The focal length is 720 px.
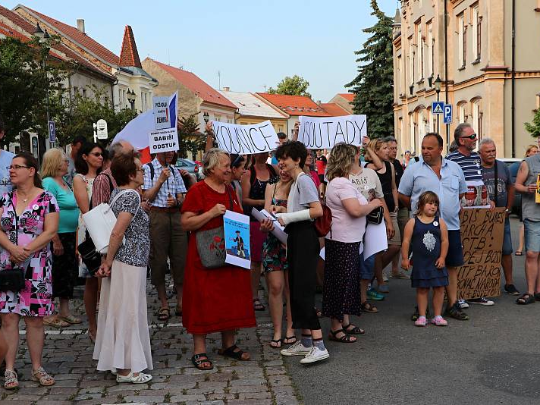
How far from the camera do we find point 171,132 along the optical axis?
828cm

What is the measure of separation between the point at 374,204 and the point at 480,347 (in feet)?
5.58

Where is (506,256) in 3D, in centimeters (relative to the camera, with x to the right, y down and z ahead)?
(306, 70, 928)

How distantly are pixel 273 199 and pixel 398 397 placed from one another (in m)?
2.34

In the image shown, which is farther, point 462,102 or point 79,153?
point 462,102

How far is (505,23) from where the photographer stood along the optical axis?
31642mm

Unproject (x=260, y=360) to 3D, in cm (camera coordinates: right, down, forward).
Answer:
(-9, 144, 655)

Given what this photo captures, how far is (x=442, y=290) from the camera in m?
7.81

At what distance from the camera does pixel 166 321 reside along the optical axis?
8.28 meters

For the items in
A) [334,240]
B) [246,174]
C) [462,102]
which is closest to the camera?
[334,240]

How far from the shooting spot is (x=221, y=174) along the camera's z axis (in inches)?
247

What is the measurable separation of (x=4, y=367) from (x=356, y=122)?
19.4ft

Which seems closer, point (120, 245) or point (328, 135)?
point (120, 245)

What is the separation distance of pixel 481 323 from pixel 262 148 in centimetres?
333

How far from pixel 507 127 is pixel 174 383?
2895cm

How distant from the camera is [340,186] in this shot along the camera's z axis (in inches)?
272

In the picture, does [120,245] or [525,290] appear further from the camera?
[525,290]

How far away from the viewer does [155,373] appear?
245 inches

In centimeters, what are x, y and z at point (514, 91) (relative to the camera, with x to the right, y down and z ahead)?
(1086, -493, 3181)

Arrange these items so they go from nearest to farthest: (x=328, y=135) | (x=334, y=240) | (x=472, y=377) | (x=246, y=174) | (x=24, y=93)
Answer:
1. (x=472, y=377)
2. (x=334, y=240)
3. (x=246, y=174)
4. (x=328, y=135)
5. (x=24, y=93)

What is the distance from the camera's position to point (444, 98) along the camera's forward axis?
3968cm

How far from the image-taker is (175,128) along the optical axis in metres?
8.34

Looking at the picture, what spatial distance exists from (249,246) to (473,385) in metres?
2.25
